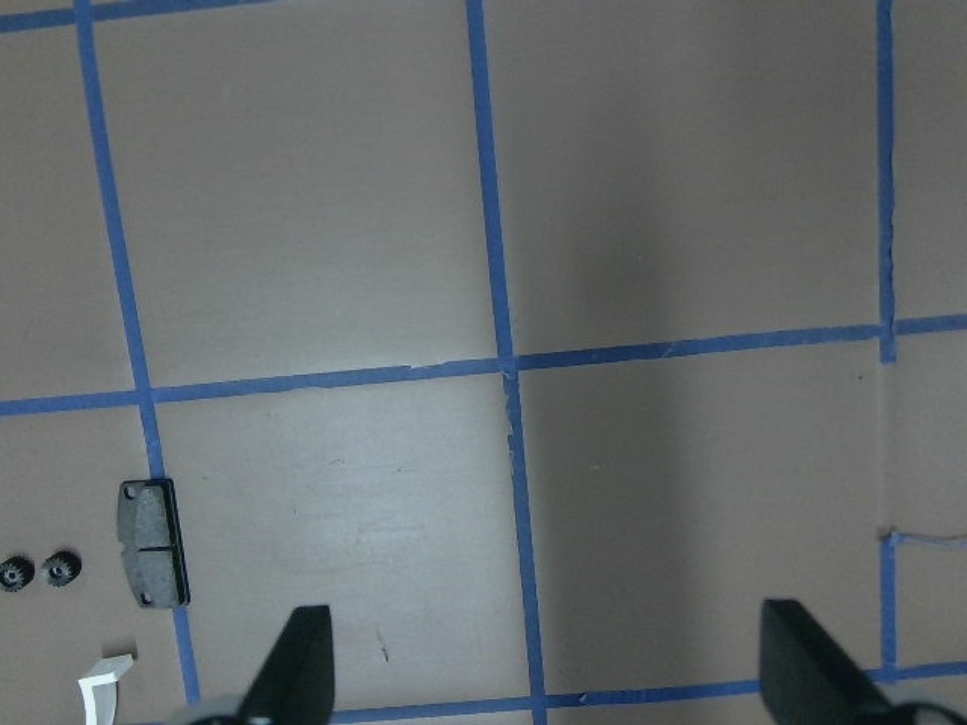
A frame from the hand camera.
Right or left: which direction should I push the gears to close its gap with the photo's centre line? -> Right
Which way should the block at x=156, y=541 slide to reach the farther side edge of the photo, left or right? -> Right
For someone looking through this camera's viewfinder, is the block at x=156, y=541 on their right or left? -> Left
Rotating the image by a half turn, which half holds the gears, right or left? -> Right
